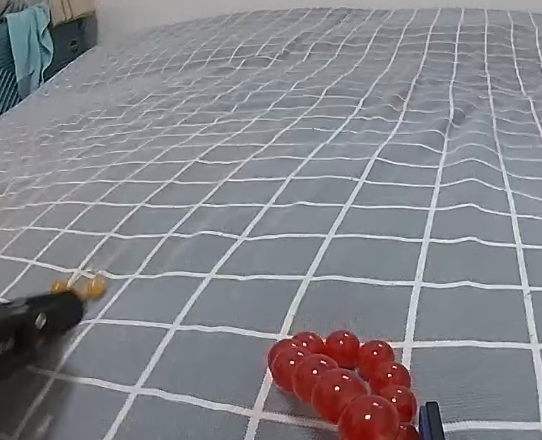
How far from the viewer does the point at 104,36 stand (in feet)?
4.001

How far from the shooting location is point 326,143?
362mm

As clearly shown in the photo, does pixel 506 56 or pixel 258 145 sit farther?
pixel 506 56

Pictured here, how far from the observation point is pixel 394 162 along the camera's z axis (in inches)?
12.24

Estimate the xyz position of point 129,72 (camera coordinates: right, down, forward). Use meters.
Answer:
(-0.320, -0.323, 0.875)

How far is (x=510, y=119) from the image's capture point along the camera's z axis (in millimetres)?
394

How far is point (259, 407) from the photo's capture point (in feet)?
0.458

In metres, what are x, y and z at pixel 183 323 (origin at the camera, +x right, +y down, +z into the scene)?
(-0.040, 0.043, 0.186)

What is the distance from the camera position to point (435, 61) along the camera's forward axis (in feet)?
2.032

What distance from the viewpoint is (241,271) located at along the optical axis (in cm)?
21.4

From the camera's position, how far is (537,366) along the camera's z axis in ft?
0.420

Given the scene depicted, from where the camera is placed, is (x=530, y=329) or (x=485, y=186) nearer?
(x=530, y=329)

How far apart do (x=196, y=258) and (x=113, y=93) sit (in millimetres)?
650

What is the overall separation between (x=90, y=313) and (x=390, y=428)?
0.565ft

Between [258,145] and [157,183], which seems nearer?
[157,183]

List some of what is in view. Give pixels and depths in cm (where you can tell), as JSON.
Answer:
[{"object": "red bead bracelet", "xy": [343, 384]}, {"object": "amber beads", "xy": [88, 290], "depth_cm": 22.4}]

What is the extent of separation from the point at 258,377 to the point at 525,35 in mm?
801

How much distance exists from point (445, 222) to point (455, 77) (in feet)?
1.337
